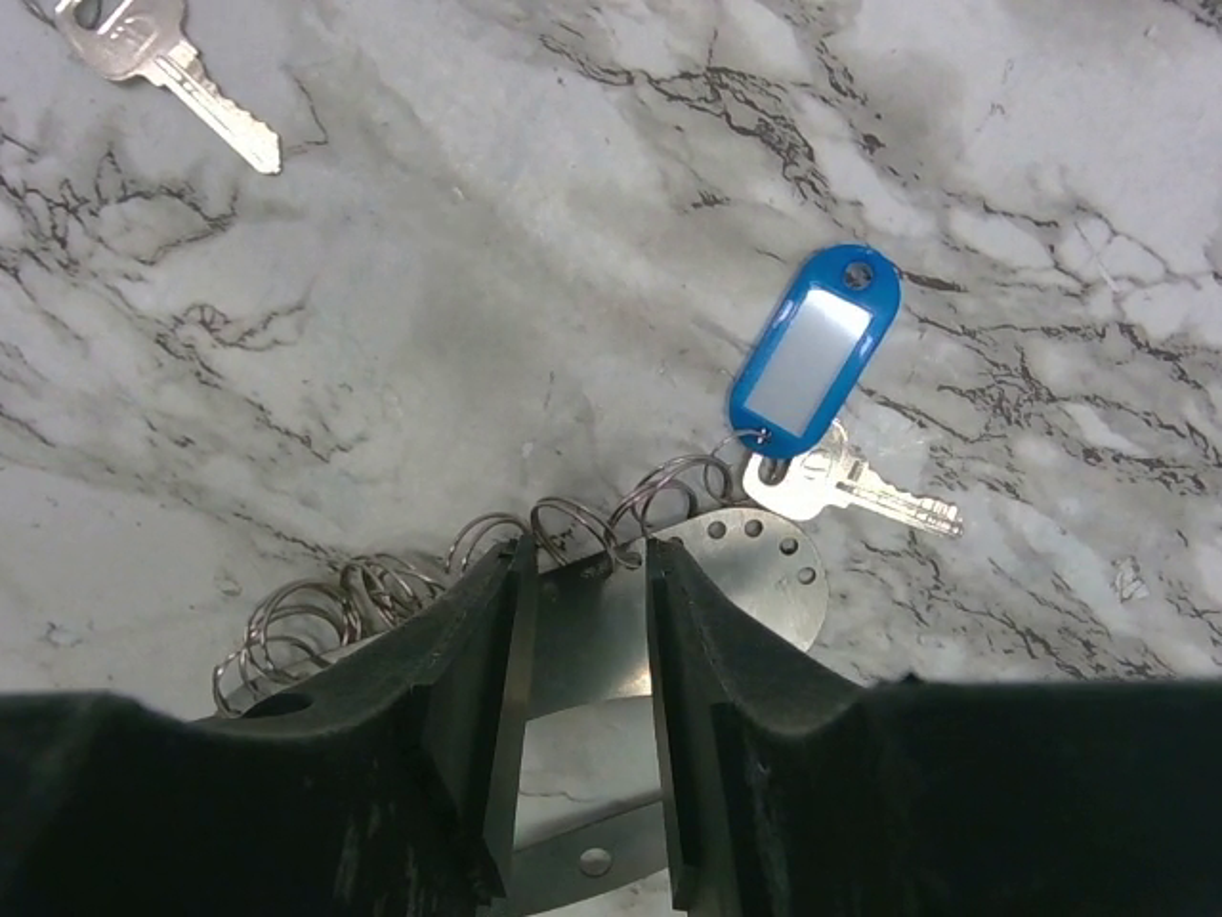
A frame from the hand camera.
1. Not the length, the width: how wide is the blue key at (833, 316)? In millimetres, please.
The blue key at (833, 316): about 22 mm.
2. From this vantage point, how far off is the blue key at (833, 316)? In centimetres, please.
16.1 cm.
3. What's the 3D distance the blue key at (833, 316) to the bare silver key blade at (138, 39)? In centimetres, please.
About 15.9 cm, straight-line.
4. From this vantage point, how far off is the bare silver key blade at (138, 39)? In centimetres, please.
Its depth is about 15.6 cm.
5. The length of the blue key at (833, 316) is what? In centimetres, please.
Probably 5.0 cm.
